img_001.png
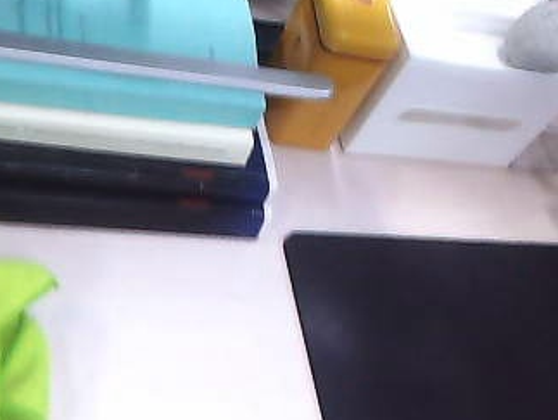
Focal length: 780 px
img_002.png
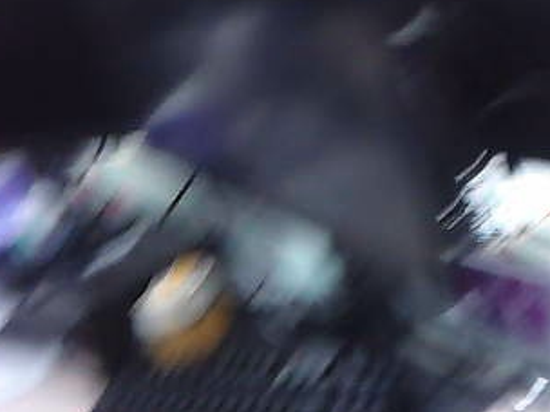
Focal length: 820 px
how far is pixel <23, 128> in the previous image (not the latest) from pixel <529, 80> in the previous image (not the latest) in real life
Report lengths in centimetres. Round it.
40 cm
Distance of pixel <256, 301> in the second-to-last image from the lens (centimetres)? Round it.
57 cm
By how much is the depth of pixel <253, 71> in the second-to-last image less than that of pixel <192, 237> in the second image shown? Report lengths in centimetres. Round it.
61 cm
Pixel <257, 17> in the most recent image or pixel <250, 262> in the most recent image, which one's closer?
Pixel <257, 17> in the most recent image
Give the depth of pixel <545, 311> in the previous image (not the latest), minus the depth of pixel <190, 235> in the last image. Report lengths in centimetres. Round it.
-50 cm
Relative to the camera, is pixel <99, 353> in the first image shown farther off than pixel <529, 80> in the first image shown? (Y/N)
N
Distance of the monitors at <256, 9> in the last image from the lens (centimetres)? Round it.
67 cm
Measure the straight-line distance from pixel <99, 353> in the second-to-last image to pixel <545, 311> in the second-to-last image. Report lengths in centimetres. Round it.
37 cm
